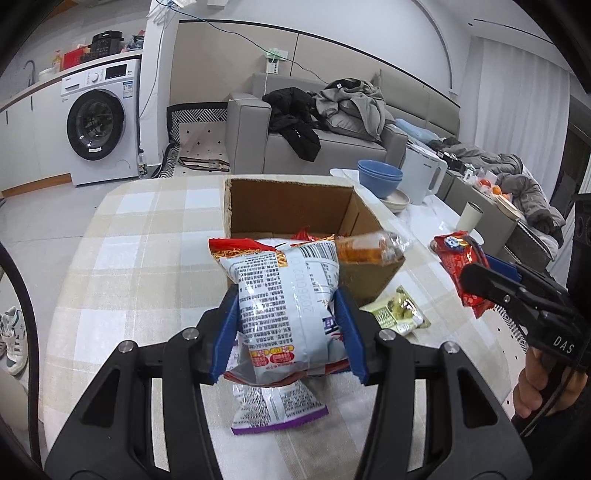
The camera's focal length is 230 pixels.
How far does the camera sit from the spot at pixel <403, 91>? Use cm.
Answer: around 212.7 cm
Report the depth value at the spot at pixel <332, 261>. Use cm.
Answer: around 13.0 cm
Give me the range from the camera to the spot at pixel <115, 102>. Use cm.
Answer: around 113.8 cm
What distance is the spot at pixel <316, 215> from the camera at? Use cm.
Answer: around 46.8 cm
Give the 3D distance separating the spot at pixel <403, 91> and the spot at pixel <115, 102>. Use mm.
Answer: around 2998 mm
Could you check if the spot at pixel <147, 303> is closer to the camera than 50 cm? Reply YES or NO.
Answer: YES
